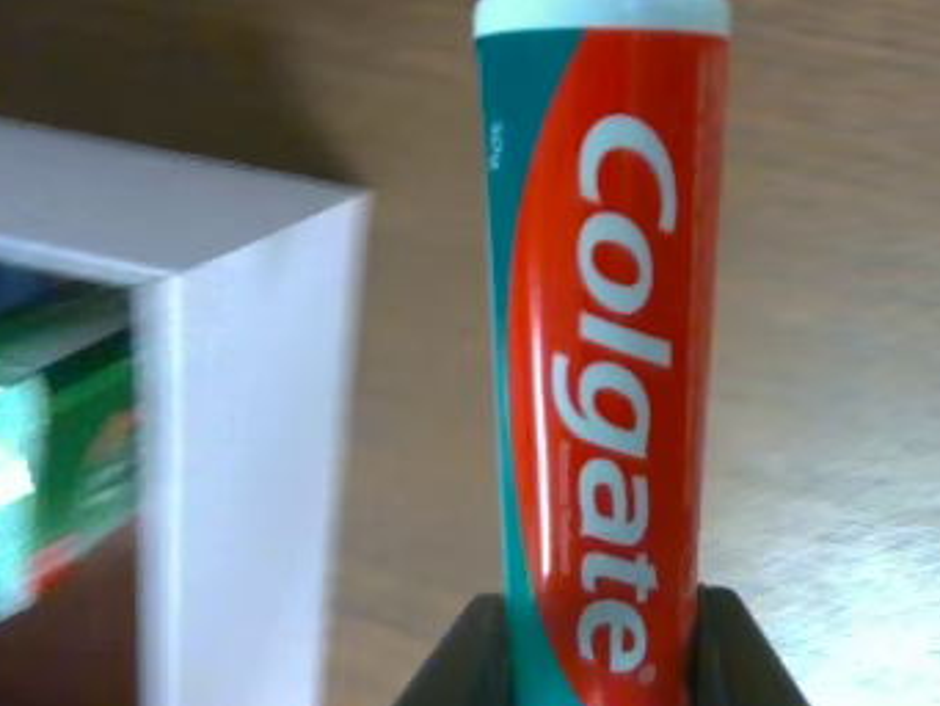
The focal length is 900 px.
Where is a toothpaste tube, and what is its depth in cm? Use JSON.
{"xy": [602, 17], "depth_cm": 6.2}
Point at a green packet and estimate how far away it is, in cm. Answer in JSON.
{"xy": [15, 390], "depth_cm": 16.2}
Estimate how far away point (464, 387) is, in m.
0.246
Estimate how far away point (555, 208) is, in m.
0.066
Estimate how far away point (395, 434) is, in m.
0.253
